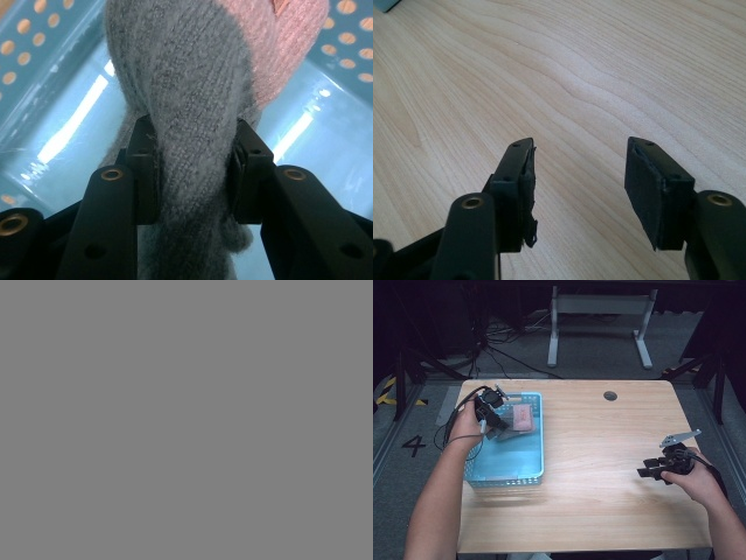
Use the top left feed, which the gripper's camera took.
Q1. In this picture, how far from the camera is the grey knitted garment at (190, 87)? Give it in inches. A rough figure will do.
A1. 3 inches

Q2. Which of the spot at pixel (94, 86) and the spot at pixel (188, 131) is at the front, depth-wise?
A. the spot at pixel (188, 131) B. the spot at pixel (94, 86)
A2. A

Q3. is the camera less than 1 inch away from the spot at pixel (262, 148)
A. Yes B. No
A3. B

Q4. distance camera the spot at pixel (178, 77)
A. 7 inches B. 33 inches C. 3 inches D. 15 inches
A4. C

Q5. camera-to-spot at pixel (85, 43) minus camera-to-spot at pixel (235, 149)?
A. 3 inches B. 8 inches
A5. A

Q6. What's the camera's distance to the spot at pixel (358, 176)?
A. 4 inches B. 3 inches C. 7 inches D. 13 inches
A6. C

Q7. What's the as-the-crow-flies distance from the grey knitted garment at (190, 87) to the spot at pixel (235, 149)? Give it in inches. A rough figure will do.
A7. 1 inch

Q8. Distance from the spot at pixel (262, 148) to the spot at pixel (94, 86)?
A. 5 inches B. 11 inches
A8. A

